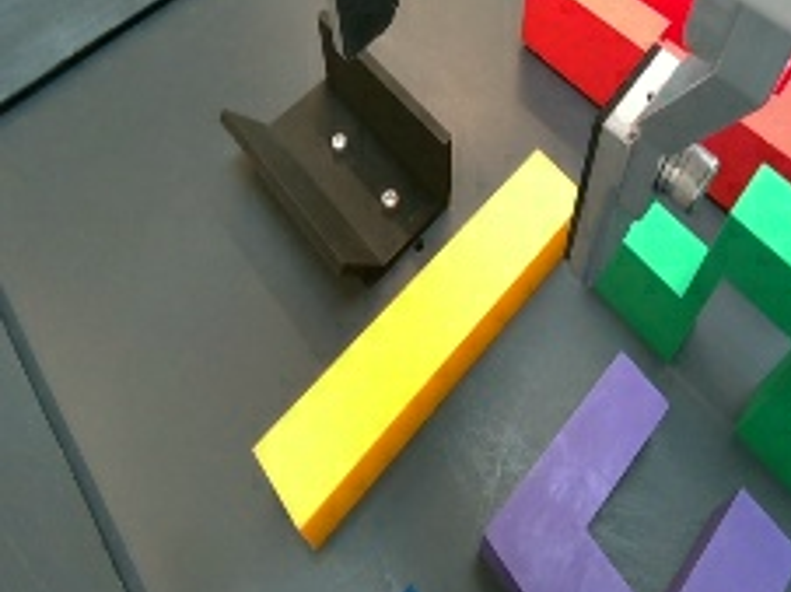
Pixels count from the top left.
Q: Grasp planning: width of the yellow bar at x=421, y=355?
A: 0.052 m
Q: depth of the yellow bar at x=421, y=355
A: 0.270 m
Q: Now determine: the green arch block at x=750, y=285 or the black fixture at x=344, y=159, which is farther from the camera?
A: the black fixture
